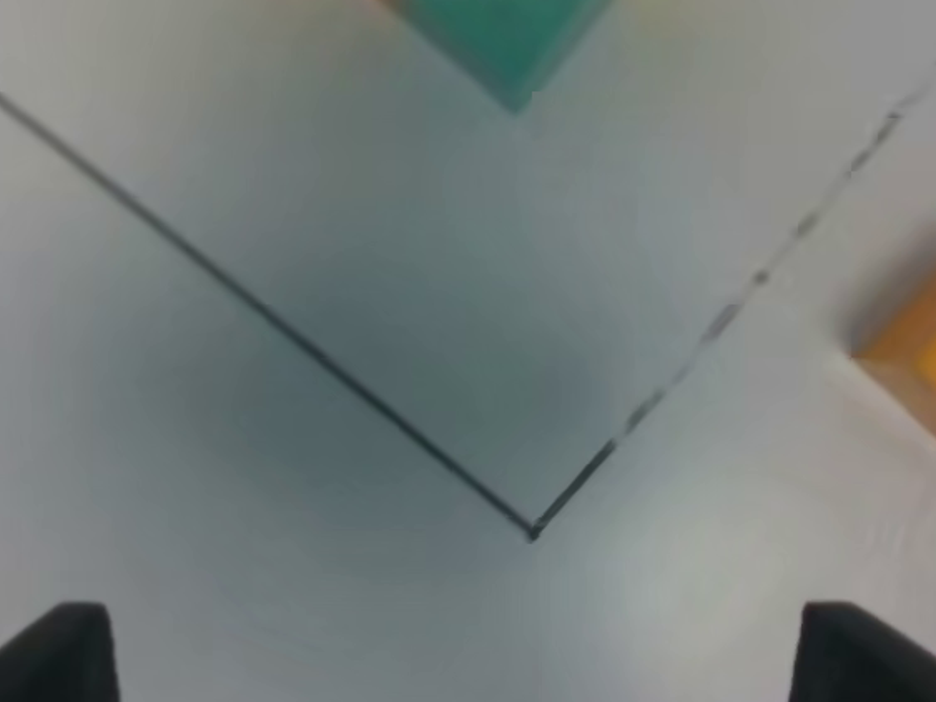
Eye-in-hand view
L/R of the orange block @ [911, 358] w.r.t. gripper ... right
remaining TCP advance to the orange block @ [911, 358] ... 5.4 in
